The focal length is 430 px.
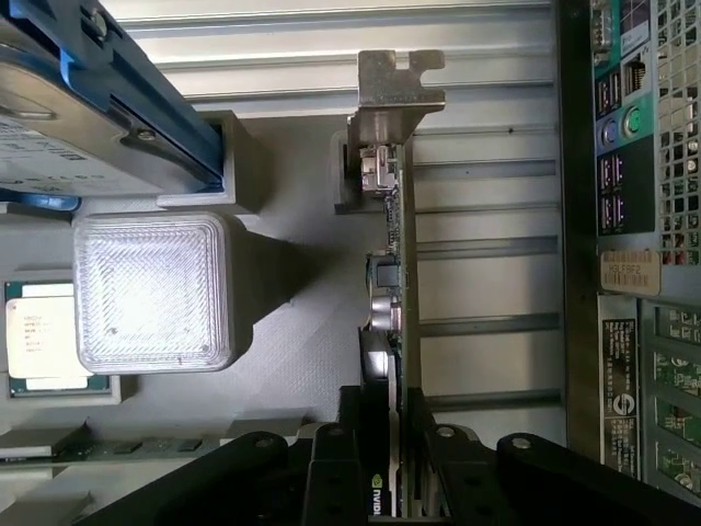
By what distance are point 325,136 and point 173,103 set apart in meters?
0.09

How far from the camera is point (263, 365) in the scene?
0.702 ft

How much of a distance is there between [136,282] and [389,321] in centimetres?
9.0

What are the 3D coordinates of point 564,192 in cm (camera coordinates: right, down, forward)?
(10.0, -3.5, 20.1)

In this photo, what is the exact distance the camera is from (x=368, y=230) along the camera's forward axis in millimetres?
214

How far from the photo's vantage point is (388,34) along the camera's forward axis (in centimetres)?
21.9

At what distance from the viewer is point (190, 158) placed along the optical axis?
15.0cm

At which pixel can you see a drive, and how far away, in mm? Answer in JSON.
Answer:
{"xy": [100, 99], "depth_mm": 94}

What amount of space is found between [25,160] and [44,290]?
8.1 cm

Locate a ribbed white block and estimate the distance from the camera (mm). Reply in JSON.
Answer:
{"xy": [154, 289], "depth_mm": 74}

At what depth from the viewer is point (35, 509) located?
0.676ft

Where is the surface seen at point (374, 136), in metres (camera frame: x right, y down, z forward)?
(0.007, -0.042, 0.138)

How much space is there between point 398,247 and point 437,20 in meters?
0.14

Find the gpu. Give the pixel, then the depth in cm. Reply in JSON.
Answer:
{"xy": [397, 235], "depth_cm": 14.7}

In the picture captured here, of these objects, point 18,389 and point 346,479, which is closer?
point 346,479

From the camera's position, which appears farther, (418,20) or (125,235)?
(418,20)

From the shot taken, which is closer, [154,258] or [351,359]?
[154,258]

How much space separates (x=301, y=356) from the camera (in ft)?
0.70

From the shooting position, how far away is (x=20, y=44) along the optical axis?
0.253ft

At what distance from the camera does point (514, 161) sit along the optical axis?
0.22 m
